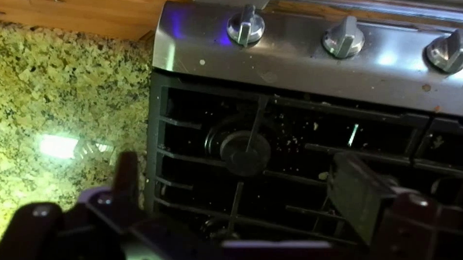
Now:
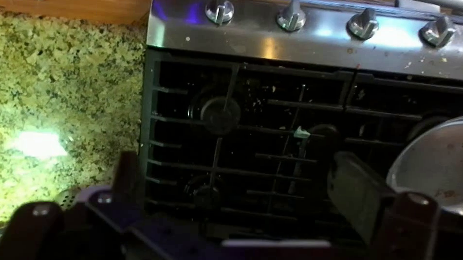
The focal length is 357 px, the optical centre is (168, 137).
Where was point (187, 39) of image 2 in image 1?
[202, 62]
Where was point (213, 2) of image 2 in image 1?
[237, 17]
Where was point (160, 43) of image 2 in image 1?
[168, 66]
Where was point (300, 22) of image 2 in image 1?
[356, 46]
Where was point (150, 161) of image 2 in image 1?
[156, 199]
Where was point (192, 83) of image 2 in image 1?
[210, 114]
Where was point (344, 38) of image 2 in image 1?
[419, 70]
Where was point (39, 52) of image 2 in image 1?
[32, 69]
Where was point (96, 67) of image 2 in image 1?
[95, 89]
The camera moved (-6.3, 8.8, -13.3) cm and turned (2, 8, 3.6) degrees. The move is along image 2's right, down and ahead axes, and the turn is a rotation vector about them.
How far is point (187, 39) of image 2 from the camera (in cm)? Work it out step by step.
Same point in image 1: (202, 62)
Lens distortion: small
With the camera's turn undone = (202, 62) rotated by (-2, -8, -3.6) degrees = (148, 75)
Shift in x = 148 - 187 = -39 px
Pixels from centre = 148 - 168 = -20 px
Depth = (focal length * move right - pixels from centre * move ahead) / shift = (357 * (-6.3) - (-20) * (-13.3)) / (-39) = (-2249.1 - 266) / (-39) = -2515.1 / (-39) = 64.5 cm
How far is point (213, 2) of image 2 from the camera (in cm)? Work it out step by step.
Same point in image 1: (237, 17)
Lens distortion: small
With the camera's turn undone = (237, 17) rotated by (-2, -8, -3.6) degrees = (179, 30)
Shift in x = 179 - 213 = -34 px
Pixels from centre = 179 - 168 = 11 px
Depth = (focal length * move right - pixels from centre * move ahead) / shift = (357 * (-6.3) - 11 * (-13.3)) / (-34) = (-2249.1 - (-146.3)) / (-34) = -2102.8 / (-34) = 61.8 cm
